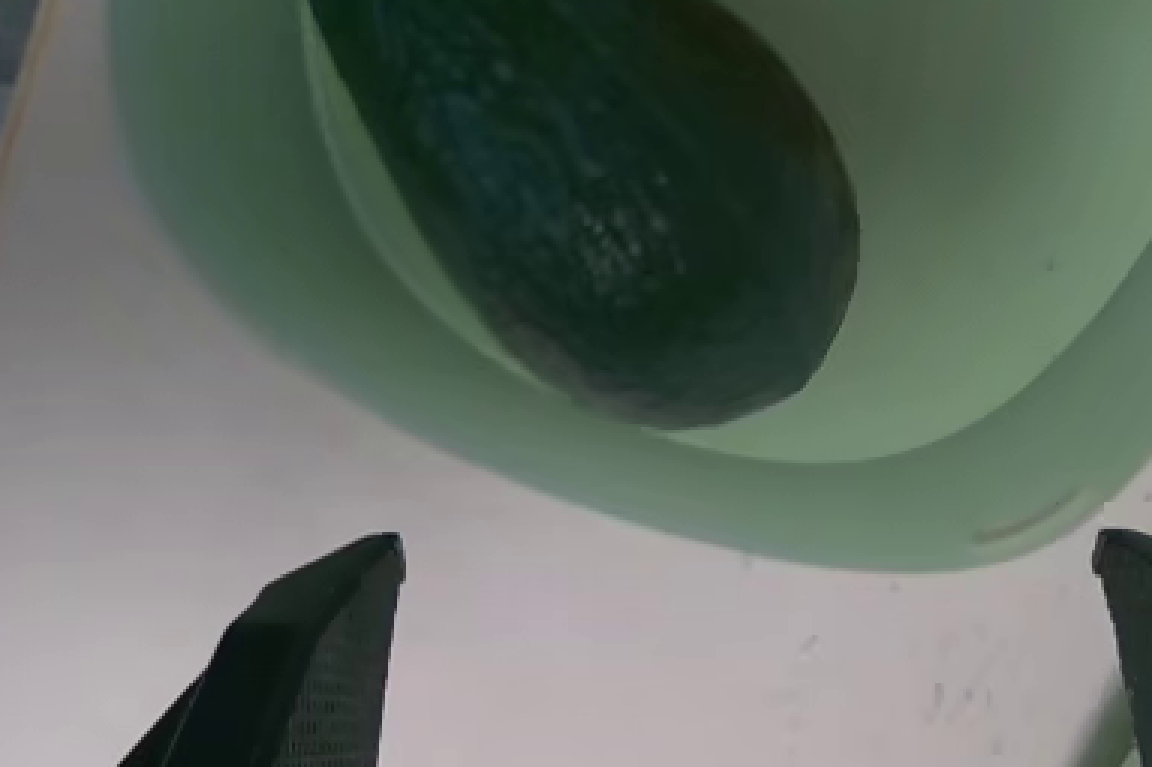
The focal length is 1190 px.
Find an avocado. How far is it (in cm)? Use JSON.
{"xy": [585, 142], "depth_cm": 15.5}
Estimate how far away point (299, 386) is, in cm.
20.7
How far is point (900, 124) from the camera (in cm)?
22.5
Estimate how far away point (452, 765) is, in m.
0.240
